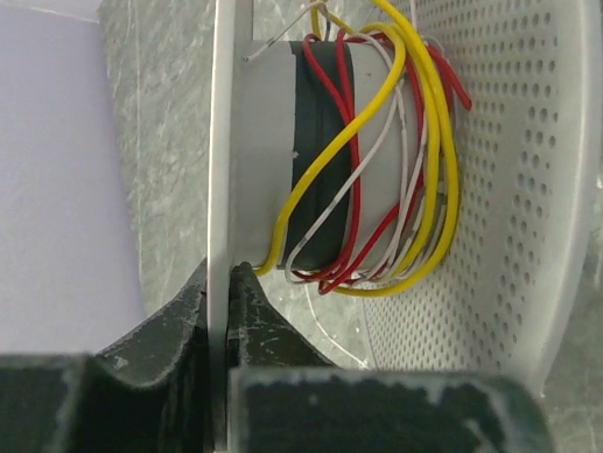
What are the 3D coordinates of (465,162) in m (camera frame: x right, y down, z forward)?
(0.045, -0.018, 0.145)

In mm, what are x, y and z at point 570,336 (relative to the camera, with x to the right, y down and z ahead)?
(115, 47, 229)

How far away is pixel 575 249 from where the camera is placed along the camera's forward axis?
0.319ft

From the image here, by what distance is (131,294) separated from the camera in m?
0.61

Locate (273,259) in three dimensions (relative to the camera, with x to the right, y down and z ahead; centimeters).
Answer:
(-0.9, 1.0, 15.0)

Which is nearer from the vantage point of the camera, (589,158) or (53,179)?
(589,158)

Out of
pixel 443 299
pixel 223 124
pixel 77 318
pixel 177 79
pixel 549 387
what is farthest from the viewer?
pixel 77 318

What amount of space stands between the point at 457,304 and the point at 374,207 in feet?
0.12

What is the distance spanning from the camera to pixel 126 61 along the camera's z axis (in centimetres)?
58.5

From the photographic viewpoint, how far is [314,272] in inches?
6.60

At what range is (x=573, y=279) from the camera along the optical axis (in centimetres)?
9.9

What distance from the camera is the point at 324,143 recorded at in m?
0.14

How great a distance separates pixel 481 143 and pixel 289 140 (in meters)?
0.05

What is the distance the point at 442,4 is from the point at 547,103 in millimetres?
74

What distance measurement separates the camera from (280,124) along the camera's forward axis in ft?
0.46

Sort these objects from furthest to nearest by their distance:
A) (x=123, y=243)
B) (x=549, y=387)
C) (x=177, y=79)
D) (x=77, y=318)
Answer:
(x=123, y=243) → (x=77, y=318) → (x=177, y=79) → (x=549, y=387)

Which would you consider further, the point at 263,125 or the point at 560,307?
the point at 263,125

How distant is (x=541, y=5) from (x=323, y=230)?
0.08 m

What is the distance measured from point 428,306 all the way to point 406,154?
53 millimetres

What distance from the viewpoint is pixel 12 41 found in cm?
60.3

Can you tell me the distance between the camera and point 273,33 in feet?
1.20

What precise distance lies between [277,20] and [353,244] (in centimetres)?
26.2

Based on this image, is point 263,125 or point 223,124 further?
point 263,125
